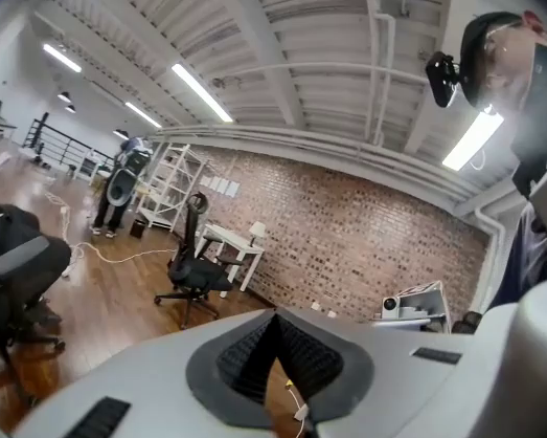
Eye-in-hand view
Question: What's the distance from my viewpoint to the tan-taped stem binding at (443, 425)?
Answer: not in this picture

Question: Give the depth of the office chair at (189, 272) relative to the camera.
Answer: about 1.07 m

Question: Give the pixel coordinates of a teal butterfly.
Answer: not found

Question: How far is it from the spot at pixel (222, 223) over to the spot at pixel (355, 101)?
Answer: about 2.76 m

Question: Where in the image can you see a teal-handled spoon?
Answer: no teal-handled spoon in view

